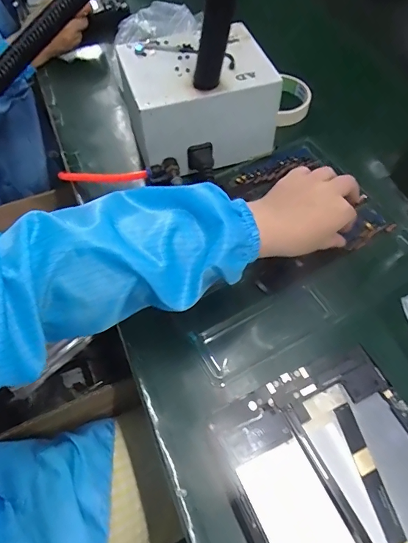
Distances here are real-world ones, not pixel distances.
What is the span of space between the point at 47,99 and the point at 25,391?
0.43 meters

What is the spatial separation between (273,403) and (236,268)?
0.369ft

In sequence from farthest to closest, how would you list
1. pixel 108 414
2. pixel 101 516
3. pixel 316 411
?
1. pixel 108 414
2. pixel 101 516
3. pixel 316 411

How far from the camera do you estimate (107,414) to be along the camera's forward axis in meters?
0.58

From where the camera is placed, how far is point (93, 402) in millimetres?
538

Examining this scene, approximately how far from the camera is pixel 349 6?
1.43 meters

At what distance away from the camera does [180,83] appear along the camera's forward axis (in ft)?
1.38

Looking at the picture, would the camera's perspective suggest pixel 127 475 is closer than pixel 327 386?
No

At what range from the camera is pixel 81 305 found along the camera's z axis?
0.30 m

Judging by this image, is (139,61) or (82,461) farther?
(82,461)

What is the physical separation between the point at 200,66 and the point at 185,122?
56 millimetres

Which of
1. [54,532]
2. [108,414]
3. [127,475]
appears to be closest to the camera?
[54,532]

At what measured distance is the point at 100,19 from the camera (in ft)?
2.17

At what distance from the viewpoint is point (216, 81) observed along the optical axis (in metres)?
0.42

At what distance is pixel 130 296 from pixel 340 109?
168.4cm

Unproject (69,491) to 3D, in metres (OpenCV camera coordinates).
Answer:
(-0.153, 0.250, 0.459)

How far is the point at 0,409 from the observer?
0.67 metres

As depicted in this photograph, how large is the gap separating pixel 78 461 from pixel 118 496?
65 mm

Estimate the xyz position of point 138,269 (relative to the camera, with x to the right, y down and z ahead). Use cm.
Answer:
(-4.8, -0.2, 29.5)

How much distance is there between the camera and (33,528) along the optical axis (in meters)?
0.41

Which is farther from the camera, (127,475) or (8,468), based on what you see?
(127,475)

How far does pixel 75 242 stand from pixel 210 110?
0.764ft

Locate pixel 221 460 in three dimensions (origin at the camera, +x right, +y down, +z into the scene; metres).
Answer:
(0.013, 0.142, 0.304)
